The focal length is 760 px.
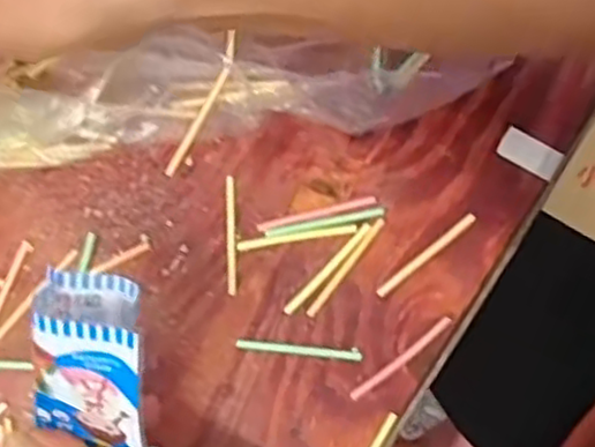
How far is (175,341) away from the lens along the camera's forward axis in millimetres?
379

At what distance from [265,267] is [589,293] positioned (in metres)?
0.279

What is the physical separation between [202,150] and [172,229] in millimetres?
45

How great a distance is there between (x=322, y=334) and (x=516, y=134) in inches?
5.76

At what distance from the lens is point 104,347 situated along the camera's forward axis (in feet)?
0.813

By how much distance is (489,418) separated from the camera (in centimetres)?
55.0

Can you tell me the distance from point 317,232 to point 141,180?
9.6cm

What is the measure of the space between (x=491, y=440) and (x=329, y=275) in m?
0.236

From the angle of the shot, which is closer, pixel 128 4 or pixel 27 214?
pixel 128 4

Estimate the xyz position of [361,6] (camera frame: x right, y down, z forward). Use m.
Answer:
(0.026, -0.090, 0.321)

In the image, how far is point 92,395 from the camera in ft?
0.856

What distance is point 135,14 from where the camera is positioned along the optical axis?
0.294m

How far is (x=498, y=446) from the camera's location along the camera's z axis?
1.780 feet

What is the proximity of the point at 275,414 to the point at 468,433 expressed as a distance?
228 mm

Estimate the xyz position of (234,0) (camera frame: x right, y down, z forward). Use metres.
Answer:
(-0.025, -0.088, 0.305)

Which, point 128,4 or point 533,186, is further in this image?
point 533,186

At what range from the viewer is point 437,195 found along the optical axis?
0.403 metres

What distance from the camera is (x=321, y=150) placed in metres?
0.404

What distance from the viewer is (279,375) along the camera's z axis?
0.377 metres

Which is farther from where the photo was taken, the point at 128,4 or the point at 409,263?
the point at 409,263

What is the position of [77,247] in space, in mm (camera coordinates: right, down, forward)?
(-113, 13, 388)
